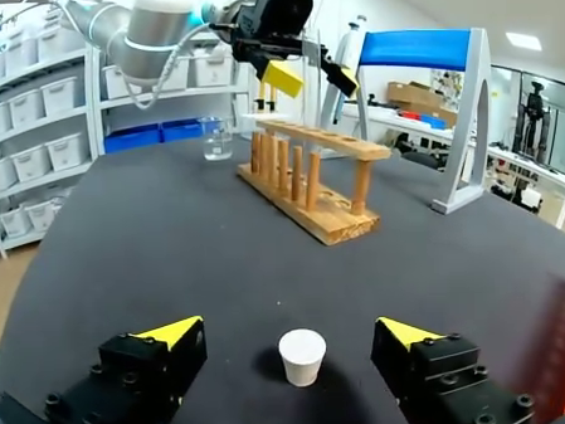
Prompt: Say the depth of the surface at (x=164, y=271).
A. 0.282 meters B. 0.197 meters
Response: B.

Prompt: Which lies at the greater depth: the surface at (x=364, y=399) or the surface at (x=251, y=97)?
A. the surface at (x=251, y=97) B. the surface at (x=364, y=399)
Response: A.

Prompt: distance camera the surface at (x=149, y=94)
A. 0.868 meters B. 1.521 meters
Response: B.

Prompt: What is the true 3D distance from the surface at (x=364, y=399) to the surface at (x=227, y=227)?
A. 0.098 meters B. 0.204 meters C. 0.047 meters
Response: B.

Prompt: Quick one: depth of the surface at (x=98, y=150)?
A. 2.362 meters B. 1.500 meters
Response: B.

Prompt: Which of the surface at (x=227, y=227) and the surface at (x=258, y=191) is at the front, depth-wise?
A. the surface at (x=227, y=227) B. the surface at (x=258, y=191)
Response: A.

